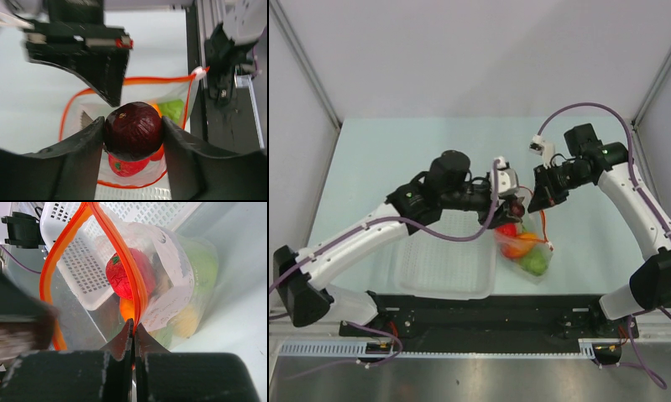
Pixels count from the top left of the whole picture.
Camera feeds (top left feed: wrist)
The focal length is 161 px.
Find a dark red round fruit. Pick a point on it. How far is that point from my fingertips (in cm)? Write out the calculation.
Where the fingertips would meet: at (132, 119), depth ~ 14.9 cm
Dark red round fruit: at (133, 127), depth ~ 11.7 cm
Ahead = object depth - fingertip depth = 11.7 - 14.9 = -3.2 cm
Right of the fingertips ~ 0.1 cm
Down from the fingertips ~ 0.2 cm
Straight-line distance = sqrt(ahead**2 + right**2 + down**2) = sqrt((-3.2)**2 + 0.1**2 + 0.2**2) = 3.2 cm
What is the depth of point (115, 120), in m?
0.123
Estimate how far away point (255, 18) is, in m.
0.266
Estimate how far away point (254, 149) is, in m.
0.375
